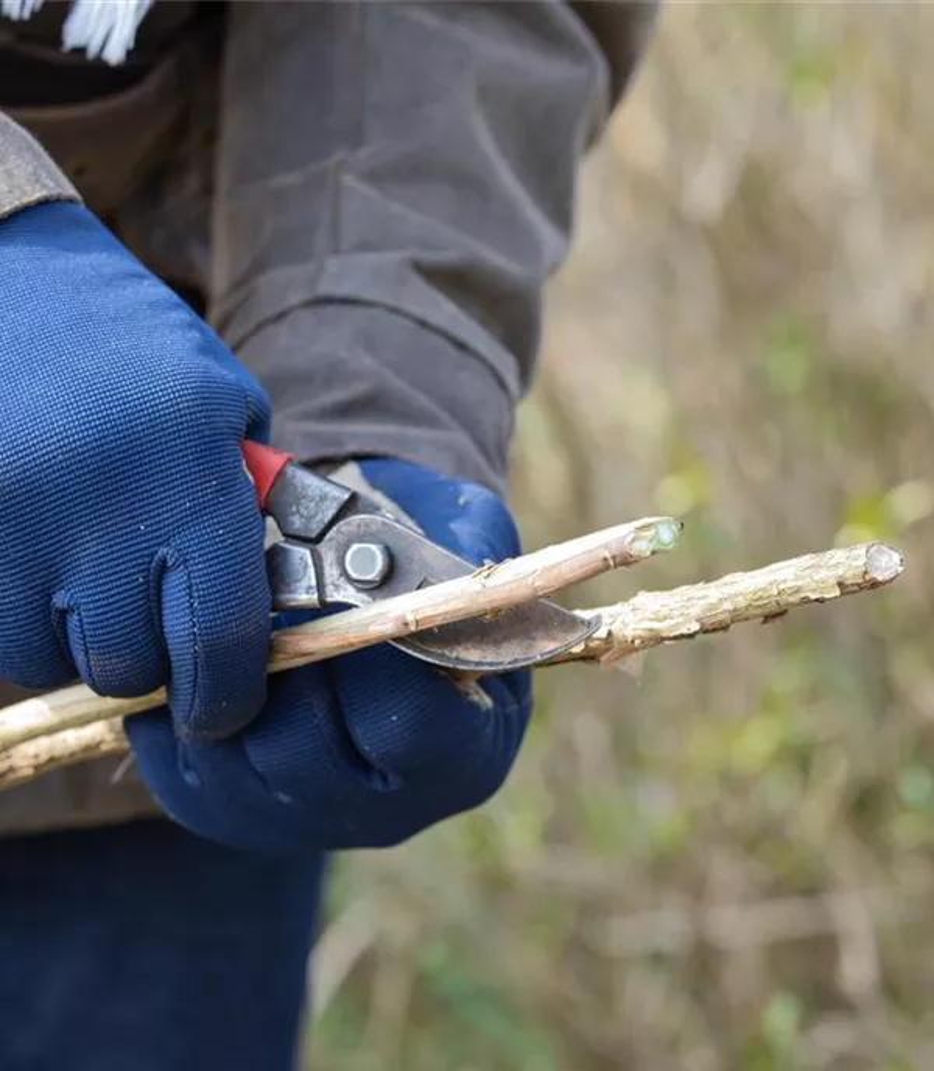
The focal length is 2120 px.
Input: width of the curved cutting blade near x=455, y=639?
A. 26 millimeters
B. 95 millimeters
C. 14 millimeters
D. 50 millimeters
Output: A
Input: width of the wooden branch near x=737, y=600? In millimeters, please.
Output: 12 millimeters
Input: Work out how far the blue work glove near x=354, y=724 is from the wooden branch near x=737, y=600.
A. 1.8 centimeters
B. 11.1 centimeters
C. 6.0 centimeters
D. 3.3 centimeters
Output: B
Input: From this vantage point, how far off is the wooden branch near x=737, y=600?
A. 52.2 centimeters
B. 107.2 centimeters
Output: A
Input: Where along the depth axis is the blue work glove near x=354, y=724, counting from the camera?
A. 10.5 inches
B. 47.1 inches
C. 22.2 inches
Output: C
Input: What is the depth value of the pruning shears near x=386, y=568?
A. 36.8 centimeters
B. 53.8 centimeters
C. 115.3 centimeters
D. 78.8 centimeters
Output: B
